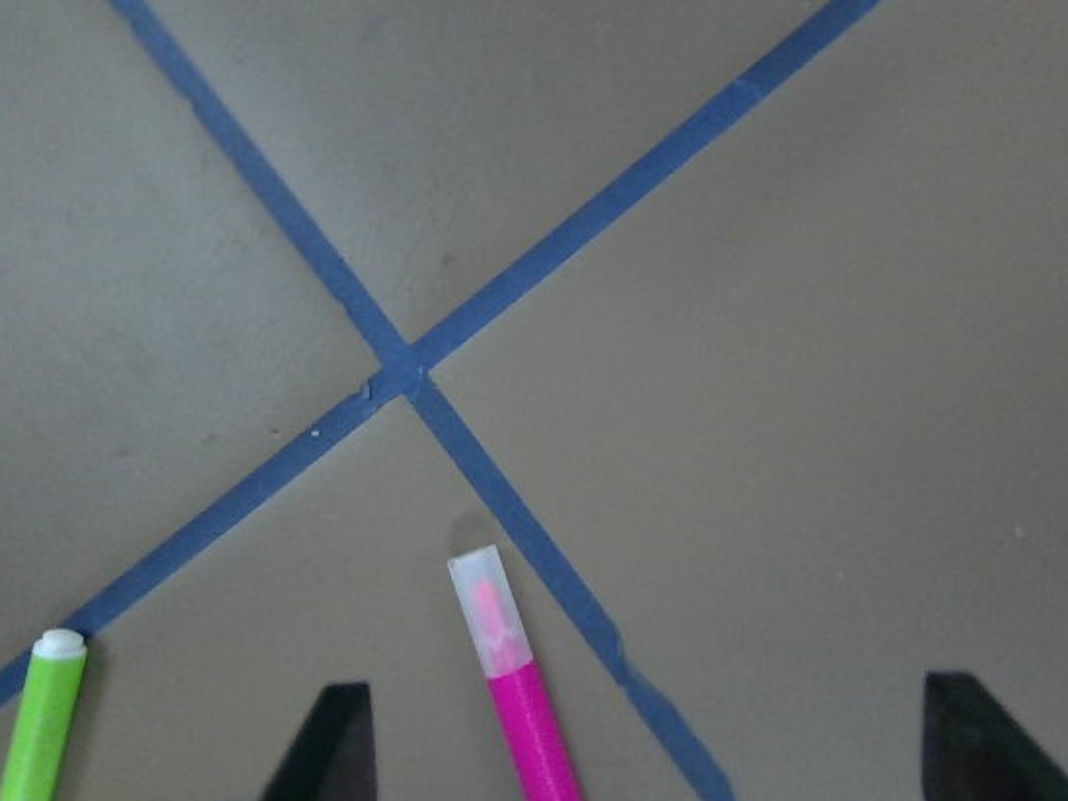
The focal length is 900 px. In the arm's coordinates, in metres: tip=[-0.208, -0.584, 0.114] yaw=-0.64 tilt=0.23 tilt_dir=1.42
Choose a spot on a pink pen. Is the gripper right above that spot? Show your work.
Pink pen: at (524, 712)
Where the gripper would land: (659, 600)
Gap right in the picture ≈ -0.040 m
Gap up in the picture ≈ -0.031 m
Picture right, in the arm's axes = (cos(yaw), sin(yaw)) = (cos(-0.64), sin(-0.64)) = (0.802, -0.597)
Picture up, in the arm's axes = (-sin(yaw), cos(yaw)) = (0.597, 0.802)
Move = gap right × picture right + gap up × picture up = -0.040 × (0.802, -0.597) + (-0.031) × (0.597, 0.802) = (-0.051, -0.001) m
Goal = tip + move = (-0.208, -0.584) + (-0.051, -0.001) = (-0.259, -0.585) m
Length of the move = √((-0.051)² + (-0.001)²) = 0.051 m
Lined up (within 0.02 m)? 0.051 ≥ 0.02, so no
